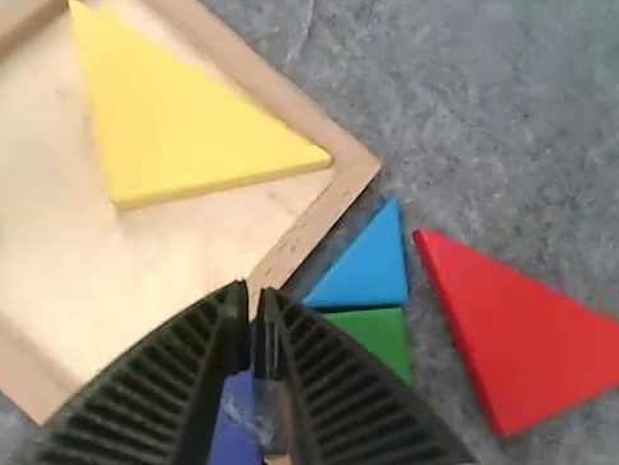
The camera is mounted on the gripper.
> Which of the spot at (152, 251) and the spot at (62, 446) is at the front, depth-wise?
the spot at (62, 446)
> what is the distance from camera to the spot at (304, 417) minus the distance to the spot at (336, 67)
-11.3 cm
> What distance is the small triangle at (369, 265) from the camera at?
18.3 cm
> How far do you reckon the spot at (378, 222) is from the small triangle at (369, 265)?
1.5 cm
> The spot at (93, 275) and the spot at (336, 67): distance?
10.8 cm
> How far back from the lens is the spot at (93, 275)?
17.2 cm
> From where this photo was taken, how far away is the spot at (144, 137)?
17.9 cm
